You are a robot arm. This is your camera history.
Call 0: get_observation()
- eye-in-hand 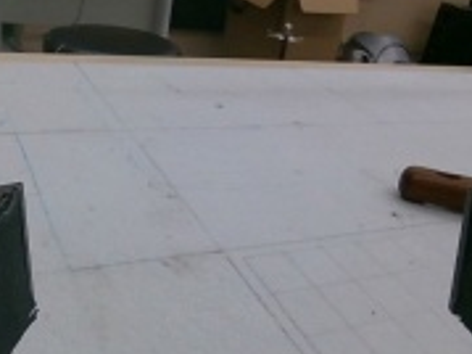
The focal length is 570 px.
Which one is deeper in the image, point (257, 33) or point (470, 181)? Given point (470, 181) and point (257, 33), the farther one from the lens is point (257, 33).
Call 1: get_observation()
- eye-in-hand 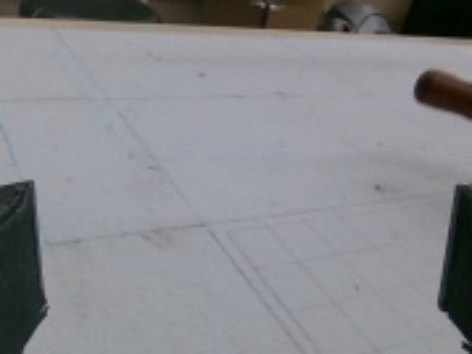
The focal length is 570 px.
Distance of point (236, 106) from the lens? The photo places point (236, 106) at a depth of 35.5 cm.
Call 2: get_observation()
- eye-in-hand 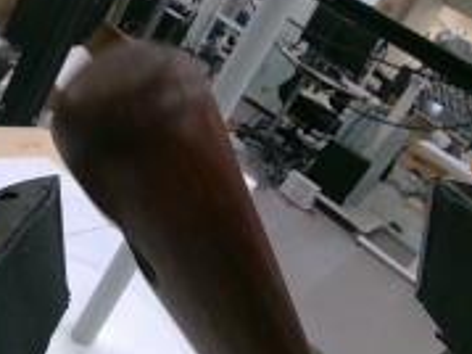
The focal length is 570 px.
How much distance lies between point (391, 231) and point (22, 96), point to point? The distance separating point (391, 231) and point (22, 96) is roughly 318.8 cm.
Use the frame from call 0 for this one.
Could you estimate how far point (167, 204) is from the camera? The distance from the camera to point (167, 204) is 26.6 cm.
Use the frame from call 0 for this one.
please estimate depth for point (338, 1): Point (338, 1) appears at a camera distance of 225.6 cm.
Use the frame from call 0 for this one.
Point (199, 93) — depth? The distance between the lens and point (199, 93) is 41.7 cm.
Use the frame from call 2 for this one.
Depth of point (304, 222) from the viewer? The distance from the camera to point (304, 222) is 333.0 cm.
